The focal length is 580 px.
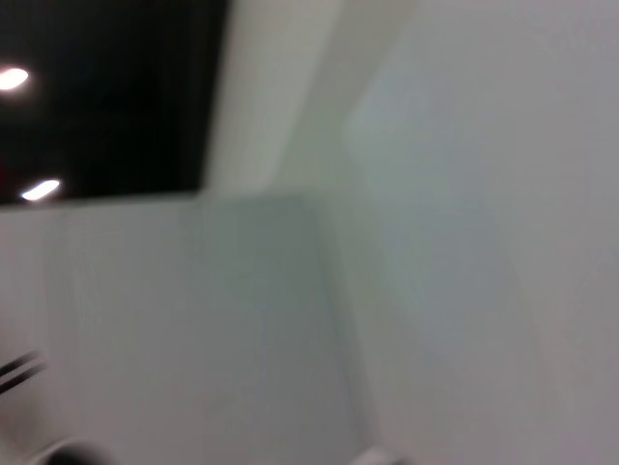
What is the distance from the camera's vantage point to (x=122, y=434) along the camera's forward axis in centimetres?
136.1

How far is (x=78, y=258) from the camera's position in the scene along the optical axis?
4.882 feet

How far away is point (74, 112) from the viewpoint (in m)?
4.230

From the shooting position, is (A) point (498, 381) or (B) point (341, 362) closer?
(A) point (498, 381)

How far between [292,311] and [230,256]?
8.67 inches

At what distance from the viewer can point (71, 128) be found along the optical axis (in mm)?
4324

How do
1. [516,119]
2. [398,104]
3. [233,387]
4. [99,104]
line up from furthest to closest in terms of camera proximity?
[99,104], [233,387], [398,104], [516,119]

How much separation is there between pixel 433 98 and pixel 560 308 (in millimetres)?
360

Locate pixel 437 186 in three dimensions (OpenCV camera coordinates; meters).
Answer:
(0.185, -0.073, 0.894)

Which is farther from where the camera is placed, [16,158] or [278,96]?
[16,158]

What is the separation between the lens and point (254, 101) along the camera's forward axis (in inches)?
70.59

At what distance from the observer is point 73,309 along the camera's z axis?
1444 millimetres

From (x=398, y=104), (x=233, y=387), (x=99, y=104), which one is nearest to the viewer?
(x=398, y=104)

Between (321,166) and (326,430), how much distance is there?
63.7 cm

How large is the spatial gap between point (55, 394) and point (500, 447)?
102.3 centimetres

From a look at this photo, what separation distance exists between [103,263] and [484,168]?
105.6 cm

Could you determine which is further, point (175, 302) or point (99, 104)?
point (99, 104)

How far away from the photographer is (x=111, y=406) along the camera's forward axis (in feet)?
4.527

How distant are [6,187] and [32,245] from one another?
3.351 meters

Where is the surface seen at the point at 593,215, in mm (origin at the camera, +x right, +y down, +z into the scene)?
(285, -19, 608)

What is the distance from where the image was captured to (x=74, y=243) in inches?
59.03

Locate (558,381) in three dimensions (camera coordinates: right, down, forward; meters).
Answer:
(0.284, 0.172, 0.692)

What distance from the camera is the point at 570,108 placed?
61.7 centimetres
